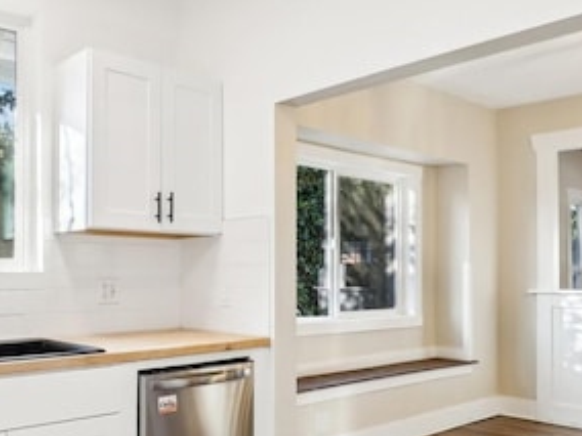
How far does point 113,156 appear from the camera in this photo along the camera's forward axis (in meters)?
2.85

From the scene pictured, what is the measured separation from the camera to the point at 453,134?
568 cm

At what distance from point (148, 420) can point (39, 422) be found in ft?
1.52

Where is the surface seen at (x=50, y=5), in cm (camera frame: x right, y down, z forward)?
(-115, -101, 303)

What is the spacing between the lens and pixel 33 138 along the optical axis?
295 cm

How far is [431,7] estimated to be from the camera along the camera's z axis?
2.63m

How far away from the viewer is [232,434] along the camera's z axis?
2747 millimetres

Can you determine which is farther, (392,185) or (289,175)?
(392,185)

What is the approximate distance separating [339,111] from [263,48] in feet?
4.42

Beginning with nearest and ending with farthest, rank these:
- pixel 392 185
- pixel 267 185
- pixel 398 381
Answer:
pixel 267 185 → pixel 398 381 → pixel 392 185

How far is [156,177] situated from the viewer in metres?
3.00

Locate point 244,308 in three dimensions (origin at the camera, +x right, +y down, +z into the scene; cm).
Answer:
(-23, 44, 312)

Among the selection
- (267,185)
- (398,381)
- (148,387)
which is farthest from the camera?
(398,381)

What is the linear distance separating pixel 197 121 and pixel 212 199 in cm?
38

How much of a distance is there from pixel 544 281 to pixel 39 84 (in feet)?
14.7

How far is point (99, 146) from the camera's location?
280 cm

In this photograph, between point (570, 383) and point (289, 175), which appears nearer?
point (289, 175)

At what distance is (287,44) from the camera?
308cm

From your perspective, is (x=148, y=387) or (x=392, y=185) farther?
(x=392, y=185)

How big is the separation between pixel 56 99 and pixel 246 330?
55.9 inches

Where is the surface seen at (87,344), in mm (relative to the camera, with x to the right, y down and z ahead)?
(-857, 533, 2594)

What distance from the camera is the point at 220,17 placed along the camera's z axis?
134 inches

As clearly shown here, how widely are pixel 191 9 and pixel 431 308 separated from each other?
3492mm
